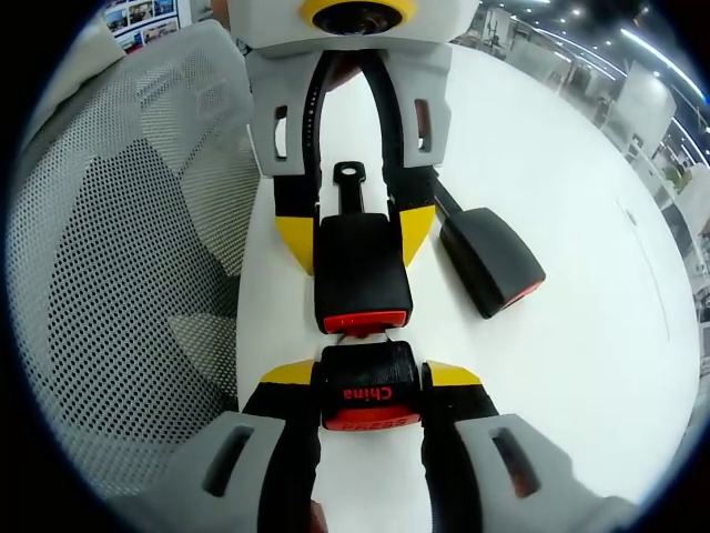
Operator: How far into the scene is the spot at (x=396, y=67), counting from the camera?
Robot: 7.3 centimeters
Operator: How far into the scene is the spot at (x=347, y=328), counting from the camera?
Robot: 12.2 centimeters
Operator: How far into the scene is the spot at (x=341, y=446), counting from the camera?
Robot: 10.4 centimeters
Operator: How far into the scene is the spot at (x=440, y=352), counting from the camera?
Robot: 13.3 centimeters
